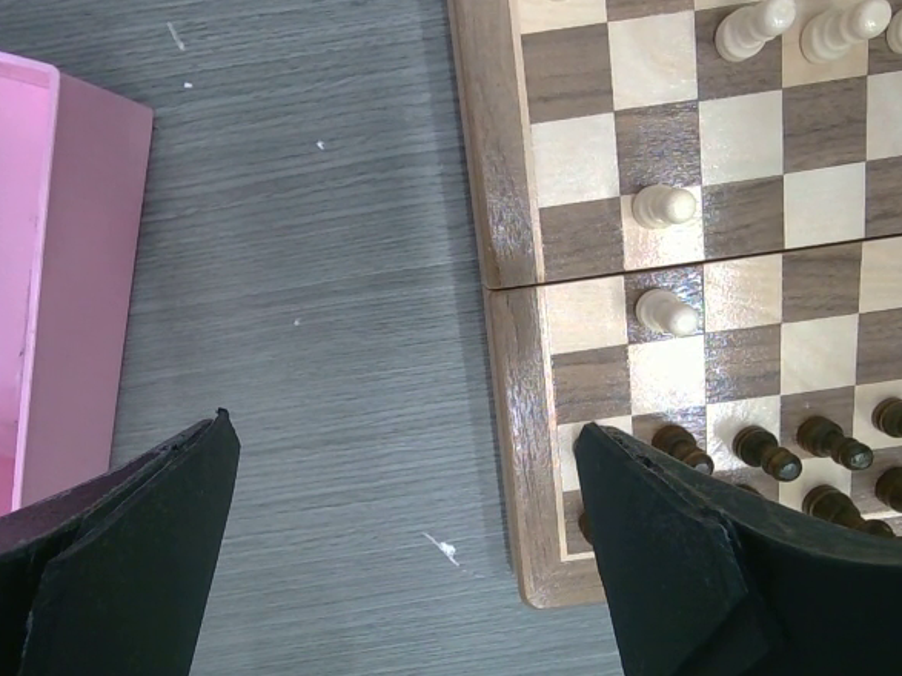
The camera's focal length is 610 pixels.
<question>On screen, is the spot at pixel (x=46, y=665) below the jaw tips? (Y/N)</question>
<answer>Y.</answer>
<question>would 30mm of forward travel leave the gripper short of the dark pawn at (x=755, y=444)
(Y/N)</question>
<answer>Y</answer>
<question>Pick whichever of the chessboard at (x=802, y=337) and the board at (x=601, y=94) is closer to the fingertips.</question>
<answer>That's the board.</answer>
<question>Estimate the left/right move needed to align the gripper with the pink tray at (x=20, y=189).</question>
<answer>Should be 157mm to the left.</answer>
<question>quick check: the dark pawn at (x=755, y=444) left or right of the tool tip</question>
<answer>Right, as far as I can tell.</answer>
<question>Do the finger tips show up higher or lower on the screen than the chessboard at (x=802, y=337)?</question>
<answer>In the frame, the finger tips appear lower than the chessboard at (x=802, y=337).</answer>
